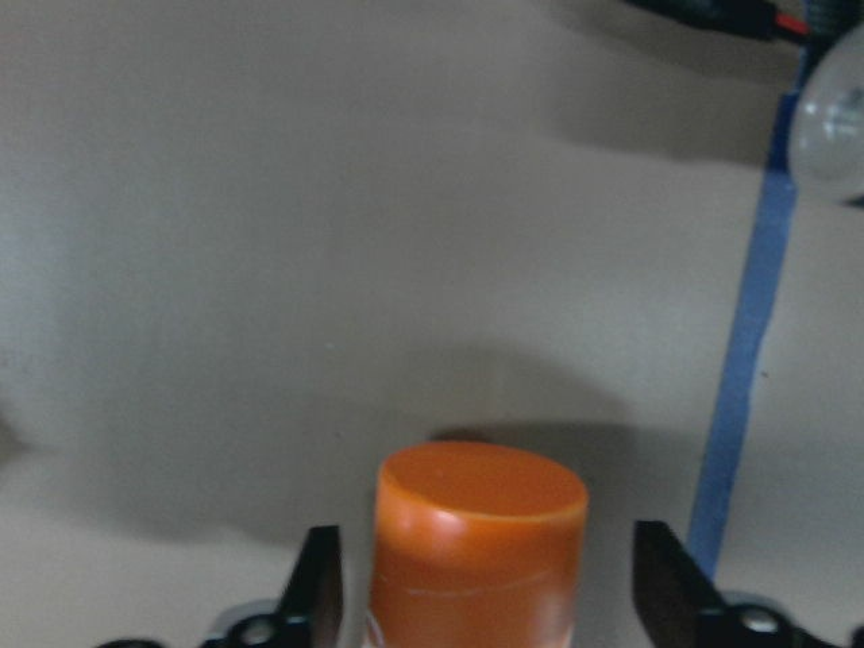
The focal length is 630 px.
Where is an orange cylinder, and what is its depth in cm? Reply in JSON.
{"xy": [478, 520], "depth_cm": 12.2}
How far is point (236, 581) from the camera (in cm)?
16.2
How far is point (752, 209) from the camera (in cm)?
15.9
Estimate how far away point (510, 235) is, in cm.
15.6
